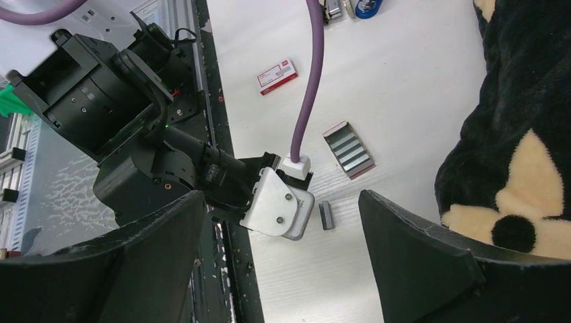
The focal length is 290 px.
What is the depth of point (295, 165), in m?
0.227
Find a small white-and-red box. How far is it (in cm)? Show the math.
Position in the image: (277, 75)
Opposite edges: (259, 85), (293, 66)
Apparent size = sqrt((293 - 259)^2 + (85 - 66)^2) = 39 px
Real size: about 6.4 cm
Depth = focal length * real size / apparent size = 290 * 6.4 / 39 = 47.6 cm
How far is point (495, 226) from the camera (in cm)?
21.1
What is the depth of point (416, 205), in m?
0.351
